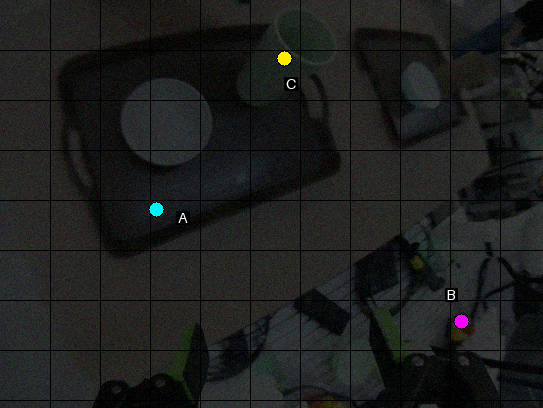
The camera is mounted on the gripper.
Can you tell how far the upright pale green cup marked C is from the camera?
13.1 in
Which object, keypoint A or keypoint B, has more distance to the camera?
keypoint B
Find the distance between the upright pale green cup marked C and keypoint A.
10.0 in
